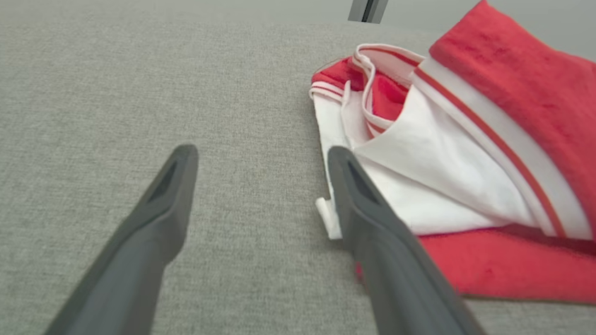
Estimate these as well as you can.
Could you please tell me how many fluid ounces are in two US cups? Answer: There are 16 US fluid ounces in two US cups.
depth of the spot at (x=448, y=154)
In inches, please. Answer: About 6.5 inches
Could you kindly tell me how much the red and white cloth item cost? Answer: I can't tell its price from the photo.
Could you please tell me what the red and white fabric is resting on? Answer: The red and white fabric is resting on a grey, cloth-like surface.
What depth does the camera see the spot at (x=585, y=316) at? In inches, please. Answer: About 6.4 inches
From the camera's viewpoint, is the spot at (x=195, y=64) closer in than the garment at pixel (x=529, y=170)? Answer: Nope
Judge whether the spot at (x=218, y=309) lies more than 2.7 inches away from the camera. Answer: Yep
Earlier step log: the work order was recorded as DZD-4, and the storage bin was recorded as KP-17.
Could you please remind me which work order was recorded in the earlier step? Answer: It was DZD-4.
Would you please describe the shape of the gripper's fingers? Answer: The gripper's fingers are long and narrow with rounded tips.
